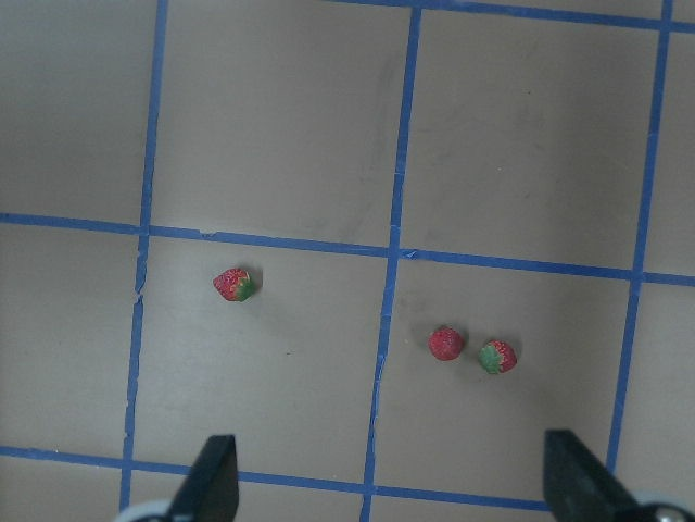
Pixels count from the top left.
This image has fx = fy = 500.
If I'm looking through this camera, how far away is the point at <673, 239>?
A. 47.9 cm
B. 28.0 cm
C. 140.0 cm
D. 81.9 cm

A

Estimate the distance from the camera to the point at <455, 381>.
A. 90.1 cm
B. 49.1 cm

B

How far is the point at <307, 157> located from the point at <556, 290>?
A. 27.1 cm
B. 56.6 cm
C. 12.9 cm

A

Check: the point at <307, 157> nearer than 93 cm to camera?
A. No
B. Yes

B

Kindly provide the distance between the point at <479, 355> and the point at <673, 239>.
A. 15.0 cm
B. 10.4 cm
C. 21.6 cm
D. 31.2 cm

C

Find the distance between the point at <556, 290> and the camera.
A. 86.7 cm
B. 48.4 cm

B

